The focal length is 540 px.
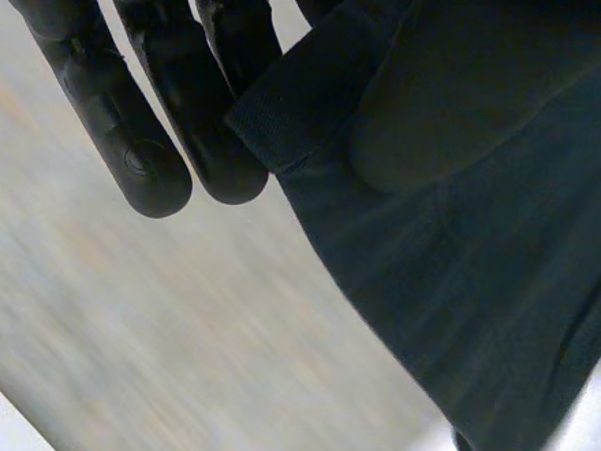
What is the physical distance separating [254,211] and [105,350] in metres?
0.222

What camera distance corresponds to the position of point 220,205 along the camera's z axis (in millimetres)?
579

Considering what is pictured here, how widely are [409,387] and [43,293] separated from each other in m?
0.410

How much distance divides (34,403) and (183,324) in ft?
0.613

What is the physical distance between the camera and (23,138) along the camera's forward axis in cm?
57.6

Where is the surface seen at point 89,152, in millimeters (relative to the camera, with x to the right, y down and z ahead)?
(-228, -79, 576)

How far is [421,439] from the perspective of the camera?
1.924 ft

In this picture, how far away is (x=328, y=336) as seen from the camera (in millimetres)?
584

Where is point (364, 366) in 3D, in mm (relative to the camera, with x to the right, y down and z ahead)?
(68, 152, 585)

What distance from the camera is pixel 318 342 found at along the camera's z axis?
1.917ft

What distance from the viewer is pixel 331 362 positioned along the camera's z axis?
1.919 ft

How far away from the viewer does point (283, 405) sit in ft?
1.927

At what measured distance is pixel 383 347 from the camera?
58.4 centimetres

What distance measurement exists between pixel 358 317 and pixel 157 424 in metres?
0.248

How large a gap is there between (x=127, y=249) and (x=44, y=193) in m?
0.110

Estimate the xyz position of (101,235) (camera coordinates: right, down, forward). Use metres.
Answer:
(-0.216, 0.011, 0.581)

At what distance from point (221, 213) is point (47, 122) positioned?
0.215m

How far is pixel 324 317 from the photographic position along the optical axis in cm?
58.3
